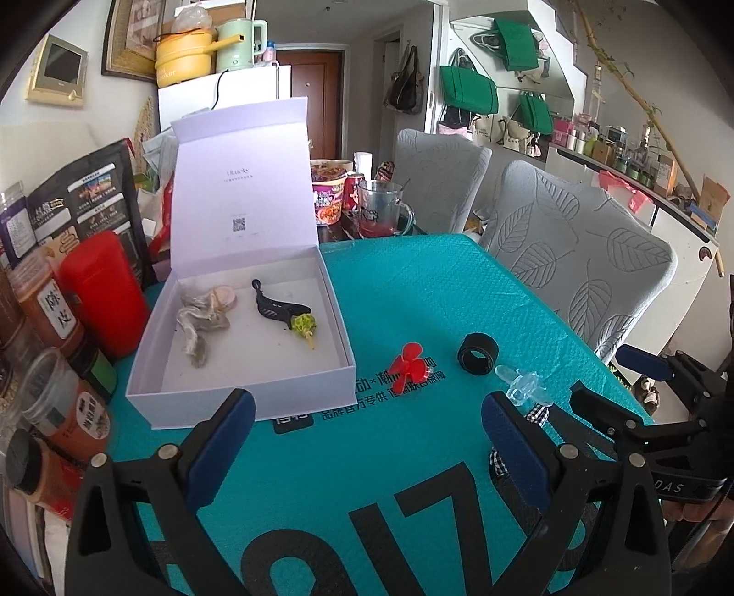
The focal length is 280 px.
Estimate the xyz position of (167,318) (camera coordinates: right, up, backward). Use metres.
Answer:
(-0.250, -0.010, -0.294)

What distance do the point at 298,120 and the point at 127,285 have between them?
355mm

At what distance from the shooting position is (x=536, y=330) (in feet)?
1.11

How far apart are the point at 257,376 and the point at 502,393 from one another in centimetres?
24.8

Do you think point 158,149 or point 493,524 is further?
point 158,149

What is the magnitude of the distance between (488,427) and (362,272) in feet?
1.15

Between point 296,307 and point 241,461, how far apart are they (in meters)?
0.19

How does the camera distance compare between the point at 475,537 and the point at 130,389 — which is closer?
the point at 475,537

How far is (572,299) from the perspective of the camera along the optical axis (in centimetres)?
44.3

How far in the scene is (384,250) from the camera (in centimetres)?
47.2

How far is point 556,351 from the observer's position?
31.1cm

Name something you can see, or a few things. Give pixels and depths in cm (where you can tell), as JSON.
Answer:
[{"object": "red canister", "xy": [103, 294]}, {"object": "black clip", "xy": [271, 308], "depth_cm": 33.3}, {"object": "open white box", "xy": [257, 390]}, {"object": "noodle cup", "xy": [328, 193], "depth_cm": 53.6}, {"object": "beige clip", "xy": [202, 317], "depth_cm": 29.1}, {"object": "black ring", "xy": [477, 354]}]

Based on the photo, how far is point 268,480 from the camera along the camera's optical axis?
196 mm

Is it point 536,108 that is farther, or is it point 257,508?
point 536,108

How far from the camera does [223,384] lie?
26.4cm

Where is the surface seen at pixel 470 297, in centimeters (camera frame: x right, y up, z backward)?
(15.5, 1.9, -39.2)

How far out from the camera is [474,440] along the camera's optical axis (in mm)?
231

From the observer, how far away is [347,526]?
0.17 m
